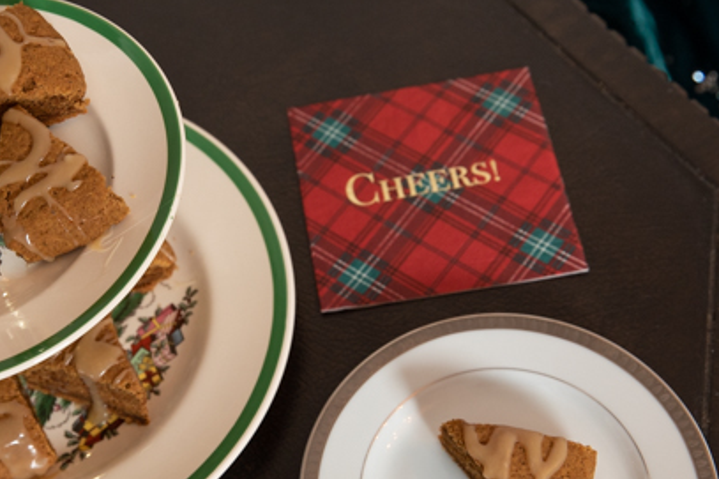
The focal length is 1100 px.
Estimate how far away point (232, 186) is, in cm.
54.4
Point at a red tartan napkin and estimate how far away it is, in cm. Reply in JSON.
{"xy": [433, 191], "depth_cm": 56.2}
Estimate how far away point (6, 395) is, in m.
0.513
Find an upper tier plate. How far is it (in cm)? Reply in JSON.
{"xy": [20, 290], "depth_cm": 43.0}
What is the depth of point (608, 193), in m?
0.551
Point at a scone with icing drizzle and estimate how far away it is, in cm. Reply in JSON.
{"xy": [7, 78], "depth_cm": 44.8}
